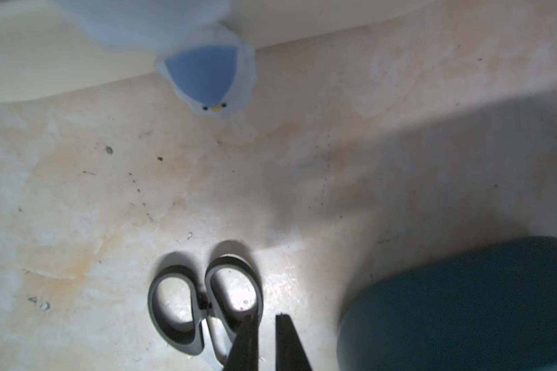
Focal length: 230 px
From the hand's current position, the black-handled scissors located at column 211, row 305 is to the left.
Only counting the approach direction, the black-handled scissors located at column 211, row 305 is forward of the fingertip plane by 26 mm.
